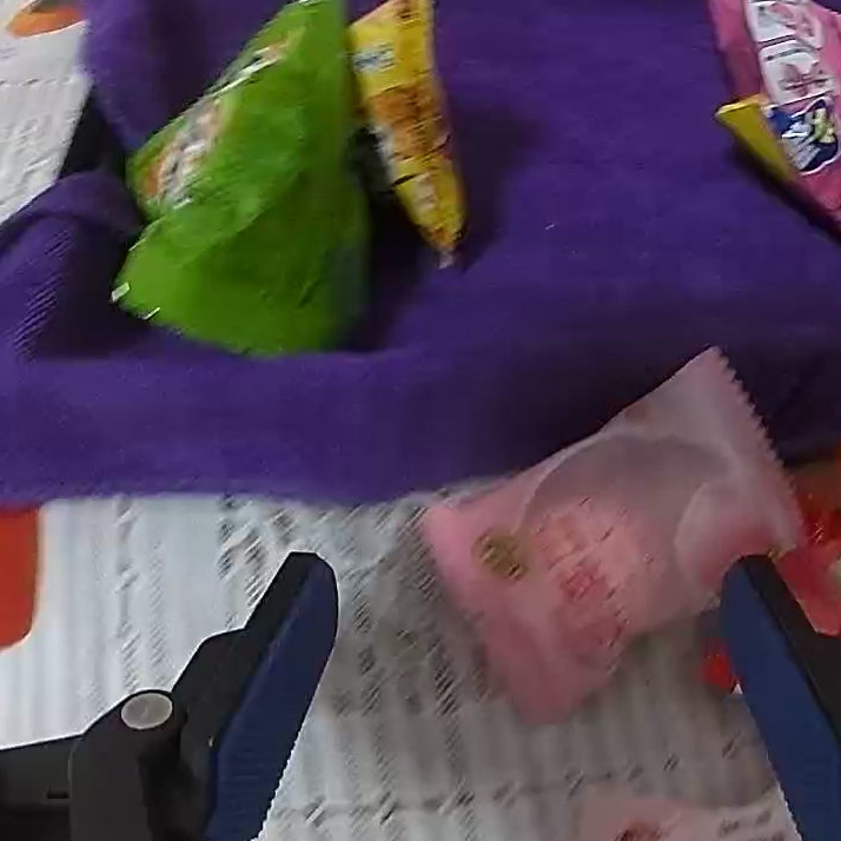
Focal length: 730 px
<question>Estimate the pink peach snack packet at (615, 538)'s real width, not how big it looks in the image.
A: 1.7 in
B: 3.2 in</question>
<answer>A</answer>
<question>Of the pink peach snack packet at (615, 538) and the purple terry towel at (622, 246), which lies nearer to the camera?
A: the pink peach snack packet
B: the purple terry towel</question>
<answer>A</answer>
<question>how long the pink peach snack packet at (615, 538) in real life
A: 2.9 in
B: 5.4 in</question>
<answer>A</answer>
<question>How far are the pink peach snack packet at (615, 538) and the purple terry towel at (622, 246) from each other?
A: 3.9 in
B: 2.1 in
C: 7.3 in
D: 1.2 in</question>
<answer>A</answer>
